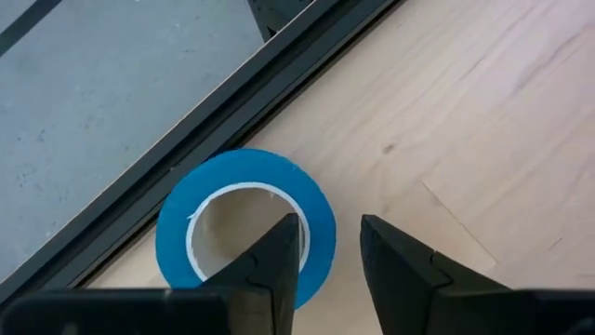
Q: Give the depth of the blue tape roll at (244, 223) relative to the camera. Roughly is fine.
A: 13 cm
Q: Can you see if the blue tape roll at (244, 223) is left of the fingertips?
A: yes
Q: Which way, up or down in its own camera frame, should the end effector shift to point directly at the blue tape roll at (244, 223)?
A: down
